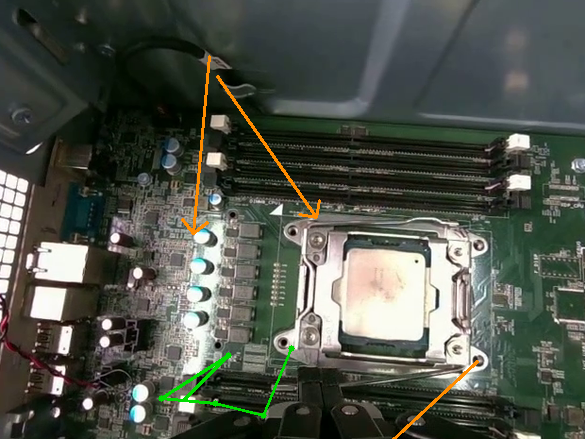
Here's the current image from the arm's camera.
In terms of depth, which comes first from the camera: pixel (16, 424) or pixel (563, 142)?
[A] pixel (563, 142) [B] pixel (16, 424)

[B] pixel (16, 424)

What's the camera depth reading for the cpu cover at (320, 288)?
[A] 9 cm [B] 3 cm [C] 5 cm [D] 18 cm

[D] 18 cm

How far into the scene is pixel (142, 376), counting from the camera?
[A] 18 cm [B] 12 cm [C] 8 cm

[A] 18 cm

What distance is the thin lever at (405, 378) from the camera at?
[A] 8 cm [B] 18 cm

[B] 18 cm

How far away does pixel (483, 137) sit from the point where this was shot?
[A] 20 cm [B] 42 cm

[A] 20 cm

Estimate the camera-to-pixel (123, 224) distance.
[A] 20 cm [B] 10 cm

[A] 20 cm

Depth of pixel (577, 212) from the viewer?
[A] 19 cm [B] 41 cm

[A] 19 cm

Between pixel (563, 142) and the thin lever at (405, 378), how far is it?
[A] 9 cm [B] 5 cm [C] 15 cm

[C] 15 cm

